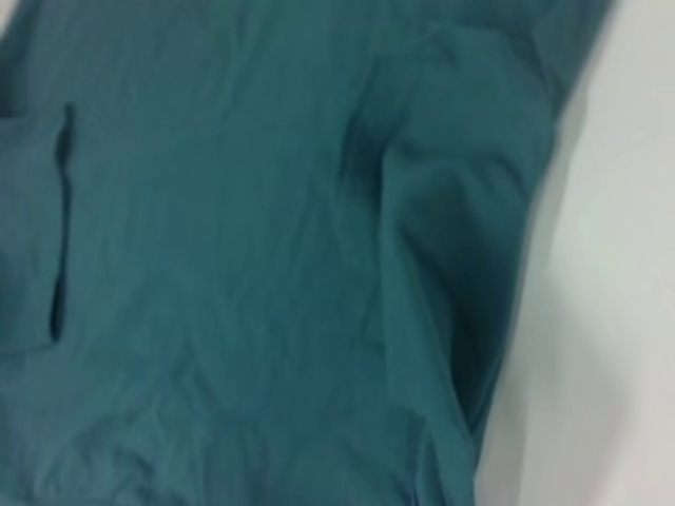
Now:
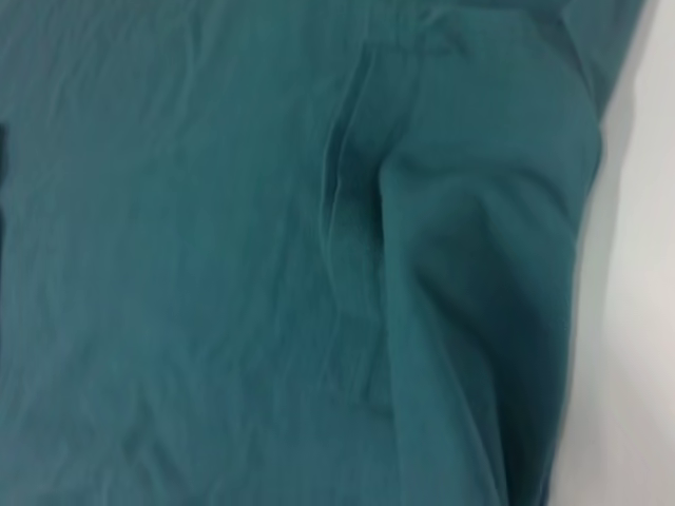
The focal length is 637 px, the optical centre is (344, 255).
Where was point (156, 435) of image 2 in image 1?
[197, 367]
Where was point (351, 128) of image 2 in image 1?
[362, 119]
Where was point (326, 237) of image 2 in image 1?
[338, 209]
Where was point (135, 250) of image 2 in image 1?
[182, 217]
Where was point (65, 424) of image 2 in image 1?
[122, 358]
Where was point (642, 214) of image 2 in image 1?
[586, 195]
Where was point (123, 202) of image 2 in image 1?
[173, 178]
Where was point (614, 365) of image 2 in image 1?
[556, 312]
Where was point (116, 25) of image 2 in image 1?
[168, 25]
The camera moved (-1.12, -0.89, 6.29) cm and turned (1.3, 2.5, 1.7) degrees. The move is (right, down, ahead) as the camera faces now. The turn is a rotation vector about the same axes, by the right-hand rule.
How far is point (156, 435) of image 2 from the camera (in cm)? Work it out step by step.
Match in image 1: (197, 367)
Lens distortion: small
Without the rotation = (197, 367) rotated by (-1.3, -2.5, -1.7) degrees = (170, 388)
Parallax in y = 388 - 435 = -47 px
Pixels from centre = 388 - 255 = 133 px
Depth = (focal length * move down - pixels from centre * move ahead) / parallax = (637 * (-0.89) - 133 * 6.29) / (-47) = (-566.93 - 836.57) / (-47) = -1403.5 / (-47) = 29.9 cm
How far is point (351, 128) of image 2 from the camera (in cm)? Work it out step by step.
Match in image 1: (362, 119)
Lens distortion: small
Without the rotation = (362, 119) rotated by (-1.3, -2.5, -1.7) degrees = (330, 134)
Parallax in x = 330 - 351 = -21 px
Pixels from centre = 330 - 344 = -14 px
Depth = (focal length * move right - pixels from centre * move ahead) / parallax = (637 * (-1.12) - (-14) * 6.29) / (-21) = (-713.44 - (-88.06)) / (-21) = -625.38 / (-21) = 29.8 cm
